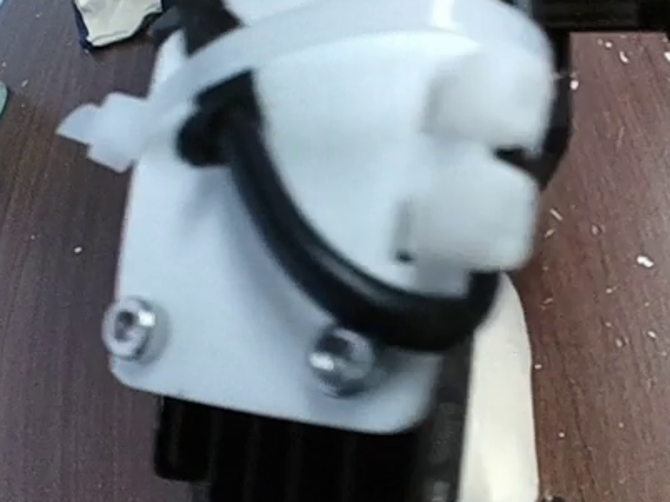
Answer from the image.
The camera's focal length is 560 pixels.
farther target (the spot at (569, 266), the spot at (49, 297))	the spot at (49, 297)
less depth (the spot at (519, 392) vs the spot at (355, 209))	the spot at (355, 209)
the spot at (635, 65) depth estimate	18.3 centimeters
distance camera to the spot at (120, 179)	28.9 centimeters
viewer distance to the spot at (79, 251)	28.2 centimeters
